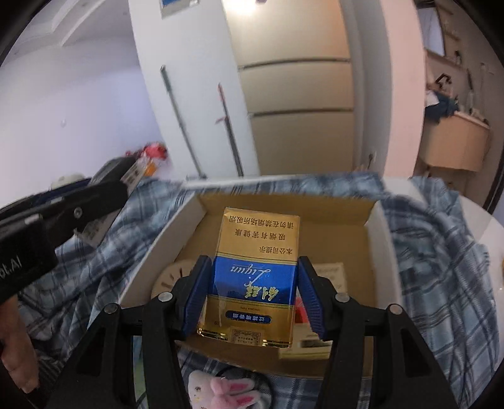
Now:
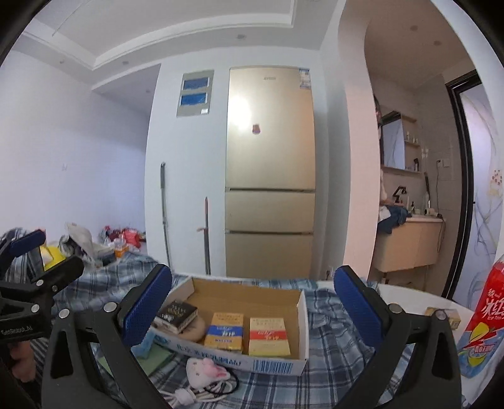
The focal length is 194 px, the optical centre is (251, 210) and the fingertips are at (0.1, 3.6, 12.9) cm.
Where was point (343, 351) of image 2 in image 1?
[433, 322]
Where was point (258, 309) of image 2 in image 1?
[304, 231]
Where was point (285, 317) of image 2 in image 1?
[346, 256]
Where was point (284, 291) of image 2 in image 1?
[344, 199]
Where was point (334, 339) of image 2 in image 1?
[422, 297]
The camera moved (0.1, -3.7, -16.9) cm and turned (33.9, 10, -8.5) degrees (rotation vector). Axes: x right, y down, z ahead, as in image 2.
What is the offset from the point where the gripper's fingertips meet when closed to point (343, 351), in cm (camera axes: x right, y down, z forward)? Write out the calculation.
In image 1: (433, 322)
Lens distortion: too large to triangulate
Estimated depth: about 21.2 cm
Right of the camera: about 14.2 cm
Down from the camera: about 21.6 cm
From the fingertips = (right, down, depth) - fingertips = (14.2, 21.6, 21.2) - (0.1, 3.6, 12.9) = (14.1, 18.0, 8.3) cm
Between the fingers? no
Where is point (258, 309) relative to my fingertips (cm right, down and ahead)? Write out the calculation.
In image 1: (304, 231)
Lens distortion: too large to triangulate
Estimated depth: about 34.6 cm
Right of the camera: about 1.4 cm
Down from the camera: about 19.4 cm
From the fingertips = (right, down, depth) - fingertips = (1.4, 19.4, 34.6) - (0.1, 3.6, 12.9) = (1.3, 15.8, 21.7) cm
Between the fingers? no
